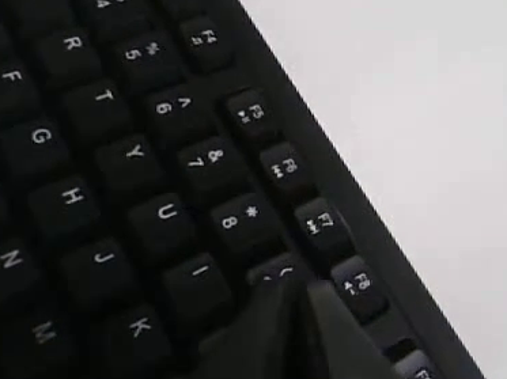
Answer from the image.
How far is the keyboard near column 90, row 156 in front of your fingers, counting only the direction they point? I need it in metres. About 0.067 metres, forward only.
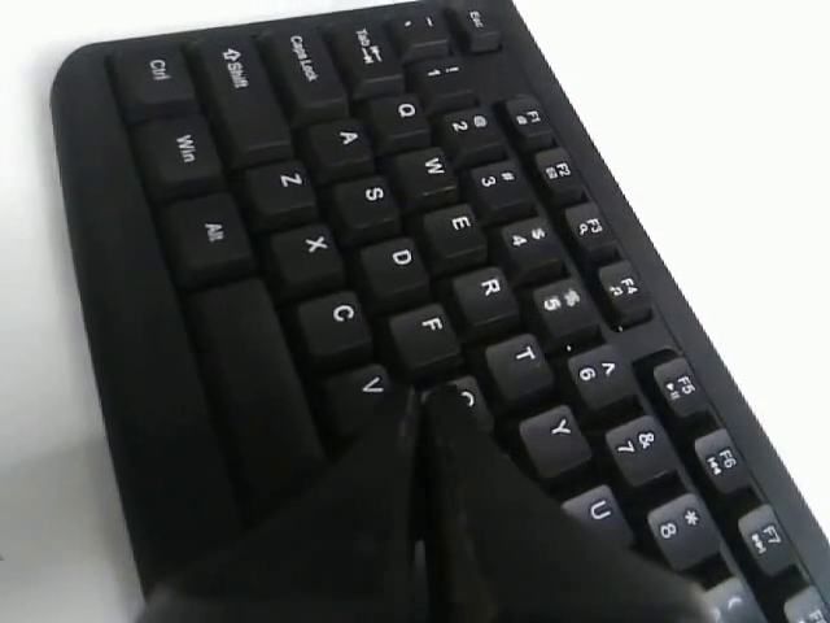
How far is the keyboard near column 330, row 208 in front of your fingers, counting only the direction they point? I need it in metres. About 0.058 metres, forward only.
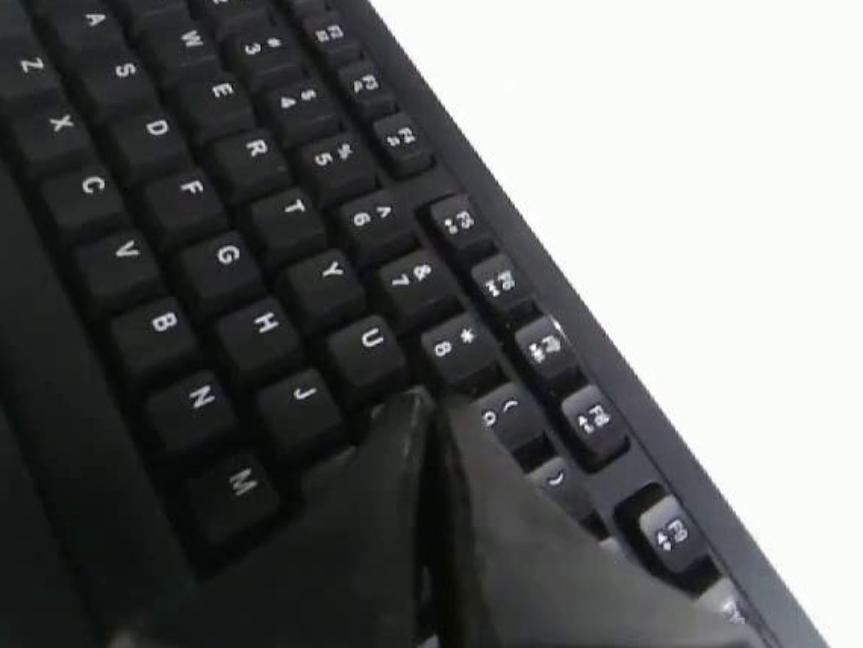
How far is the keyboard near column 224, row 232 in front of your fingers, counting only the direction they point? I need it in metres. About 0.068 metres, forward only.
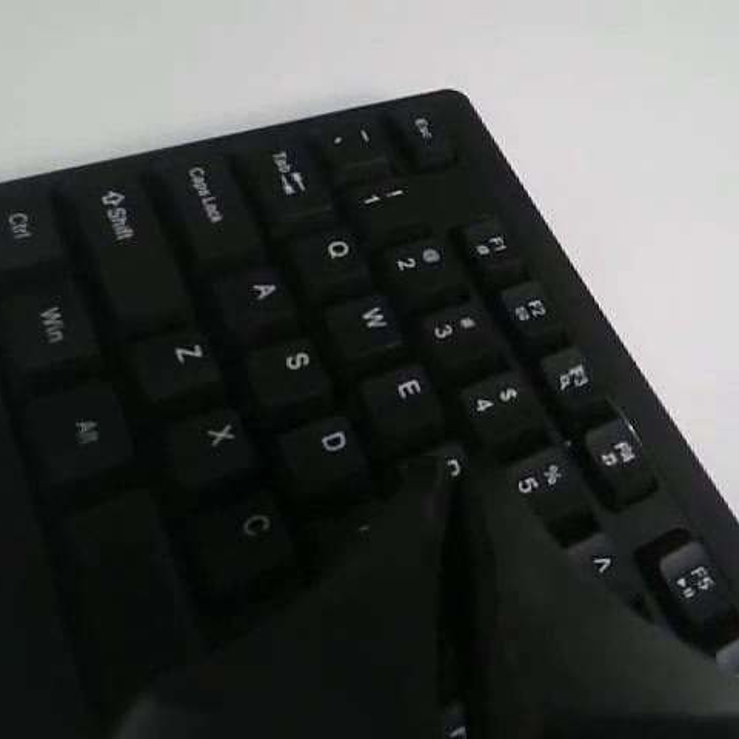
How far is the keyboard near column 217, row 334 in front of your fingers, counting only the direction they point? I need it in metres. About 0.048 metres, forward only.
